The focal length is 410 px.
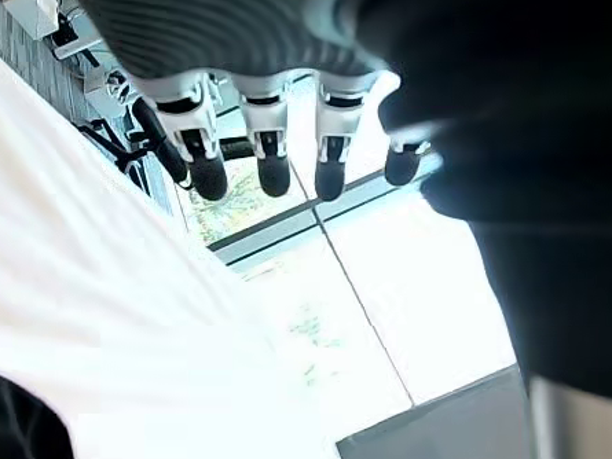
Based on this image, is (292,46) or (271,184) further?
(271,184)

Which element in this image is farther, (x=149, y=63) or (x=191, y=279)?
(x=191, y=279)

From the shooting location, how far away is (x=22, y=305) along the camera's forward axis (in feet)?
1.046

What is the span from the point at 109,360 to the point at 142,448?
0.082 metres

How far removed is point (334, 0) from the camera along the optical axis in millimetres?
66

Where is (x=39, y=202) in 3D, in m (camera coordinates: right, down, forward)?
(-0.285, -0.029, 0.432)

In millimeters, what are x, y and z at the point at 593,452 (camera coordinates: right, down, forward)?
(42, 32, 62)

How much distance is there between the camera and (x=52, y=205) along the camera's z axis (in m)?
0.452

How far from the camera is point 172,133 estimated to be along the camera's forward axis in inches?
5.44

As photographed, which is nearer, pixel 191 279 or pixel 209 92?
pixel 209 92

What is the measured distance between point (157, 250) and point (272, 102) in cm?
54.5

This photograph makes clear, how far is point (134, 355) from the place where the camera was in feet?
1.380

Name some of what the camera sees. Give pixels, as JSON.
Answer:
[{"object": "tall window", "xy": [414, 298]}]

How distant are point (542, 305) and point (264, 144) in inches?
4.84

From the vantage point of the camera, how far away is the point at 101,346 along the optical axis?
381mm

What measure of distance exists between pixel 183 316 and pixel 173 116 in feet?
1.612

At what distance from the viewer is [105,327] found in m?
0.405

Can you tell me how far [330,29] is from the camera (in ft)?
0.238
